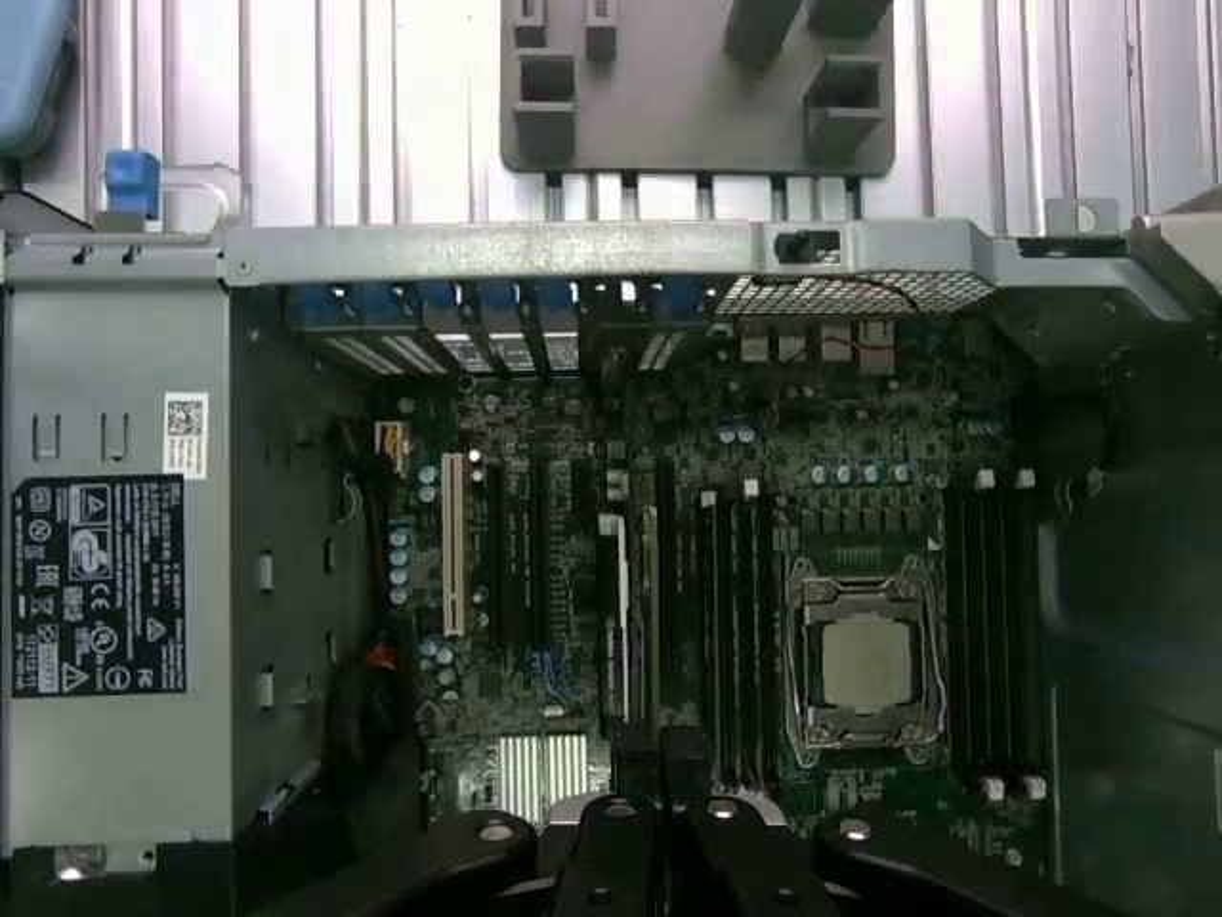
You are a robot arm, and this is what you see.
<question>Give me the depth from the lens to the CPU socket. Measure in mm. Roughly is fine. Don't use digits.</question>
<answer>Three hundred sixty-five millimetres</answer>
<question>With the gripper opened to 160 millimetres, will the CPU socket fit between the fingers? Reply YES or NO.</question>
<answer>YES</answer>
